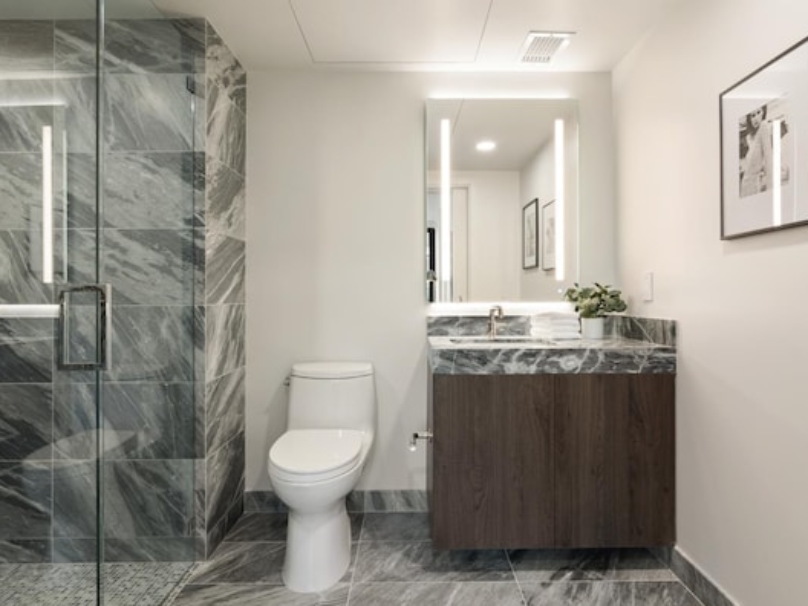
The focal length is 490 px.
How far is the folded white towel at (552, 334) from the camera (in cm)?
230.3
